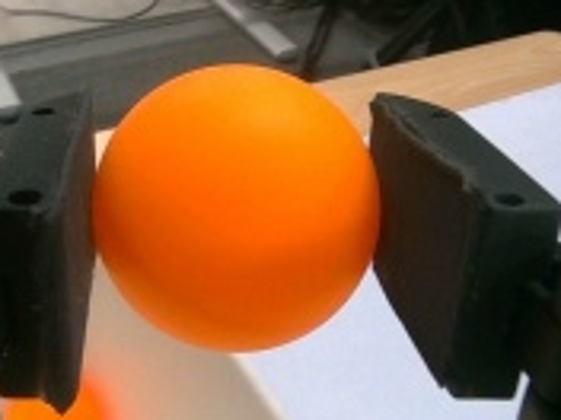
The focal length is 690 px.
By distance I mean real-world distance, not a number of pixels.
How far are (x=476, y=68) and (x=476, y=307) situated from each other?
0.627 meters

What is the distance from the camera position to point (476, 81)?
0.656 meters

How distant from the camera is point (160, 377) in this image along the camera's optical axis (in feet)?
0.754

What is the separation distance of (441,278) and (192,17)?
2.083 metres

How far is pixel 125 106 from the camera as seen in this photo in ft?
5.430

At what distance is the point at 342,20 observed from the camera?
85.64 inches

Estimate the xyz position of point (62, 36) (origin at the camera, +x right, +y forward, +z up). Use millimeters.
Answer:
(-607, 1854, 482)

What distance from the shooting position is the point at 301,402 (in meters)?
0.337

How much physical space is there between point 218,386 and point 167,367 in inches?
1.36

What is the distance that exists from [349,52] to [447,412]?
1.774 meters

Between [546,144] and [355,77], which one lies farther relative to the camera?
[355,77]

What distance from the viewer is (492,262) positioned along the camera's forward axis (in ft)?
0.267

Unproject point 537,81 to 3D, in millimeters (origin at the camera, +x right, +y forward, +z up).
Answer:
(233, 674, 119)

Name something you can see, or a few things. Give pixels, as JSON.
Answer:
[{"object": "smooth orange ball", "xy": [237, 208]}]

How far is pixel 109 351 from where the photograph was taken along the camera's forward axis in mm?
264

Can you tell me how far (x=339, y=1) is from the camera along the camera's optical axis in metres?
2.120
